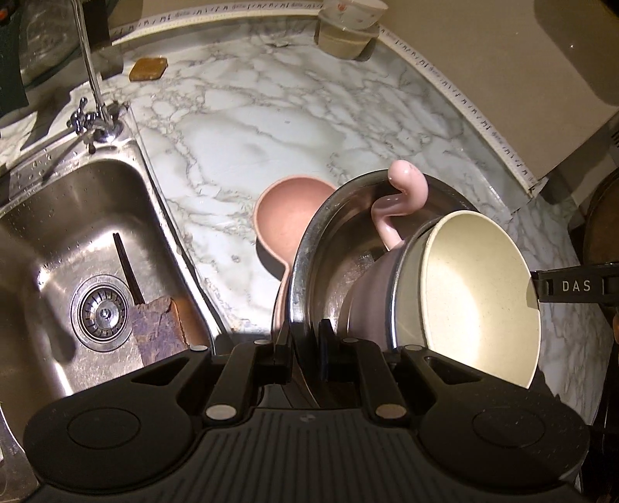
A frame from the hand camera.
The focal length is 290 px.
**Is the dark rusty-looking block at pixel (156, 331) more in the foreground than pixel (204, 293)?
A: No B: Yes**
A

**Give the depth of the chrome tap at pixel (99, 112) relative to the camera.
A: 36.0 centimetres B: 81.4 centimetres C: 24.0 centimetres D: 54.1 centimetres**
C

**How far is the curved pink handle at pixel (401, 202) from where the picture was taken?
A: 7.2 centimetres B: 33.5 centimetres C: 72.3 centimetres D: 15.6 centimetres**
D

